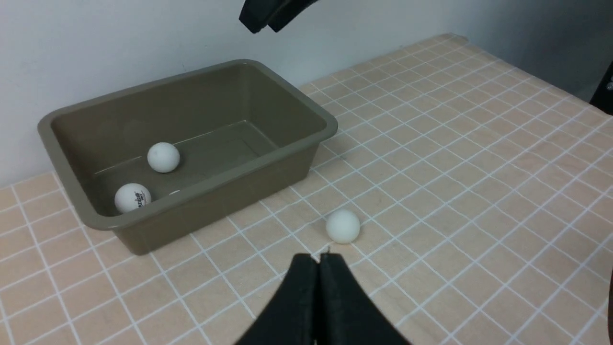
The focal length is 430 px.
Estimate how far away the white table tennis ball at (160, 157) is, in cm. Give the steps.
Physical size ≈ 4.1 cm
Edge pixels: (147, 157), (179, 157)
Apparent size = 179 - 147 = 32 px
Depth = focal length · physical size / apparent size = 430 · 4.1 / 32 = 55.1 cm
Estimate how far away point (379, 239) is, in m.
0.53
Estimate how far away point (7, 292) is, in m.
0.45
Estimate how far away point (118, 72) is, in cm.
56.9
